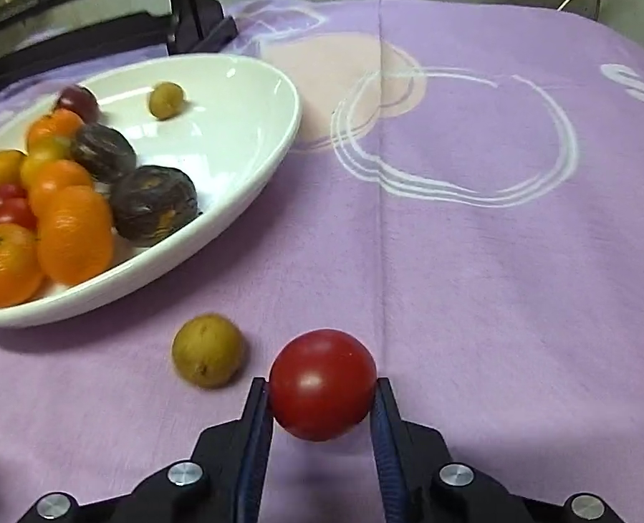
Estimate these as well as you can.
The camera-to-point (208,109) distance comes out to 0.282 m.
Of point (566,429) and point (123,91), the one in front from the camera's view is point (566,429).
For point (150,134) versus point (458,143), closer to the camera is point (458,143).
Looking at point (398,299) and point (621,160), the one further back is point (621,160).
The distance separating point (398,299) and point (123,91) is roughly 0.280 m.
